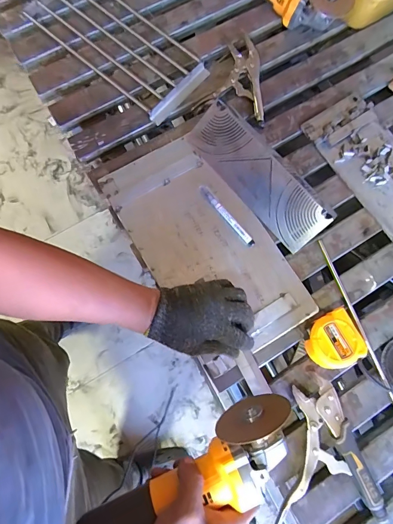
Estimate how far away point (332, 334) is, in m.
0.506
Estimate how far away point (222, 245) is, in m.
0.561
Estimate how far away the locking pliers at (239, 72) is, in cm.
63.6
